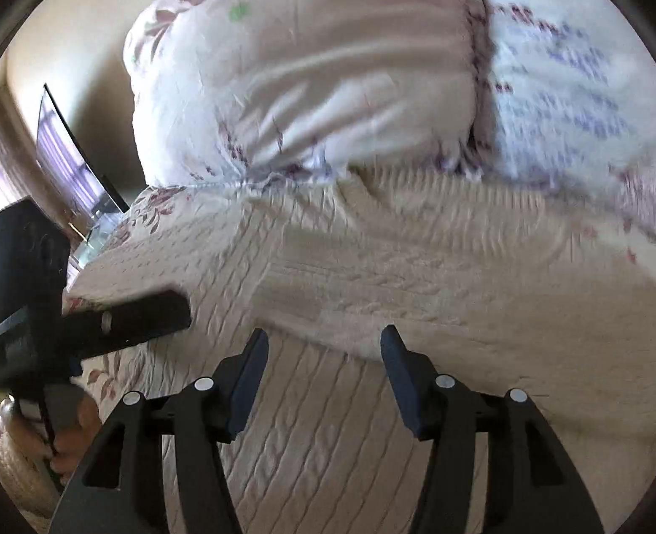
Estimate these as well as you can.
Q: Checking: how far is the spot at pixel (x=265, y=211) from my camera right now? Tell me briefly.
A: About 26.0 centimetres.
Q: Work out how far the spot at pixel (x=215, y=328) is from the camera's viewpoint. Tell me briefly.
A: Close to 19.0 centimetres.
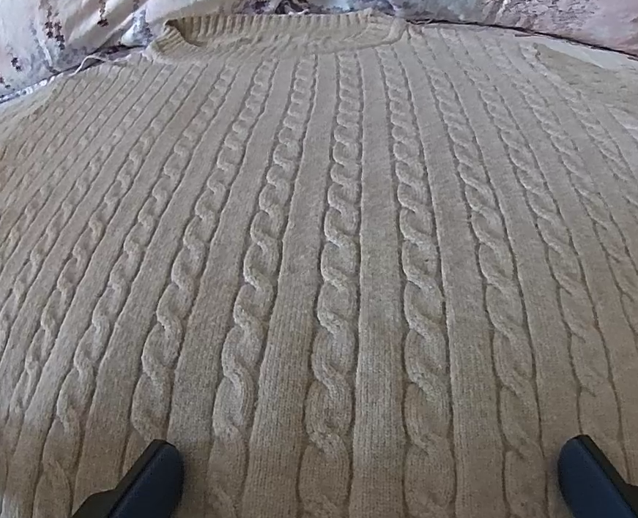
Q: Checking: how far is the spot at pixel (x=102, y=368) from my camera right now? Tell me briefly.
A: About 13.0 centimetres.
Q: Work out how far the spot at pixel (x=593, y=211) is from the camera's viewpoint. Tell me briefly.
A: Close to 16.4 centimetres.
